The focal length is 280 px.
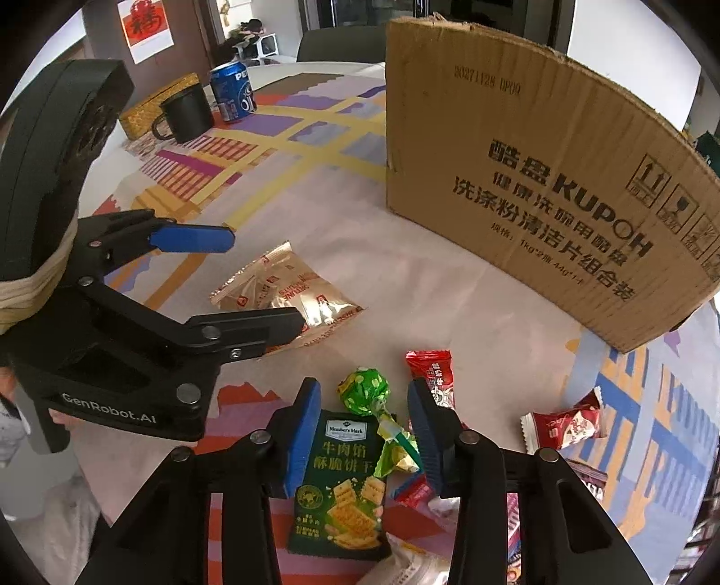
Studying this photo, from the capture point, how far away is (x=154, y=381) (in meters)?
0.065

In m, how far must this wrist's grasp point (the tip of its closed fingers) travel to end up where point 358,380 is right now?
0.006

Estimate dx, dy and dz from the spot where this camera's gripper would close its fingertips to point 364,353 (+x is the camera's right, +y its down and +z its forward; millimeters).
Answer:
(-1, -11, 32)

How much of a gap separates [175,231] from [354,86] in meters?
0.459

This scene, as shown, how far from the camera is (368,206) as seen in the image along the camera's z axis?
0.218 meters

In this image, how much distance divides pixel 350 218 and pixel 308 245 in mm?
42

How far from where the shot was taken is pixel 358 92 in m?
0.374

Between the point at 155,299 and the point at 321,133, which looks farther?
the point at 321,133

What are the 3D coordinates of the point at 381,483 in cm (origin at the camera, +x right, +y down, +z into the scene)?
(0.9, 8.6, 11.7)

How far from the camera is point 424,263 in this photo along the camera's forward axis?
0.189 metres

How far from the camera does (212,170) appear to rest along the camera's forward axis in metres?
0.277

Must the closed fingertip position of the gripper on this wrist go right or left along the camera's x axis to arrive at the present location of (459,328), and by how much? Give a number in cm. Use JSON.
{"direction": "right", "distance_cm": 5.8}

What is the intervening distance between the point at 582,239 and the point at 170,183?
43.9 centimetres

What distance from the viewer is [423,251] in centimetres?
19.4

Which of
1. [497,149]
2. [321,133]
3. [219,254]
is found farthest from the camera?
[321,133]

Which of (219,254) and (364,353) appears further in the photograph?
(219,254)

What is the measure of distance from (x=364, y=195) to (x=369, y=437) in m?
0.190

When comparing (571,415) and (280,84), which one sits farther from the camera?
(280,84)

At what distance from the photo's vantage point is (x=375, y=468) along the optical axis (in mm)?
115

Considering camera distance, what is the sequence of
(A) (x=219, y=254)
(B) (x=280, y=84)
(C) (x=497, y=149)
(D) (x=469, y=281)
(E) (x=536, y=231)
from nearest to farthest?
(C) (x=497, y=149)
(E) (x=536, y=231)
(D) (x=469, y=281)
(A) (x=219, y=254)
(B) (x=280, y=84)

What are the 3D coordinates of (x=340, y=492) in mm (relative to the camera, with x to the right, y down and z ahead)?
(-12, 91, 116)

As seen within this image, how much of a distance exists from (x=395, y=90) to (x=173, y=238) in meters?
0.157

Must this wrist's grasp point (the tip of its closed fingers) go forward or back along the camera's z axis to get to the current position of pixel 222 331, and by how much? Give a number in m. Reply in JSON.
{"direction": "back", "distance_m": 0.041}

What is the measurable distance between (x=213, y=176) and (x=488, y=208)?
0.300 metres

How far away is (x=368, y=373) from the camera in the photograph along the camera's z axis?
13.6cm

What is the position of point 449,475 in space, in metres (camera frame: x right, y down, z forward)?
(0.024, 0.047, 0.066)

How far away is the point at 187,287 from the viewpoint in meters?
0.193
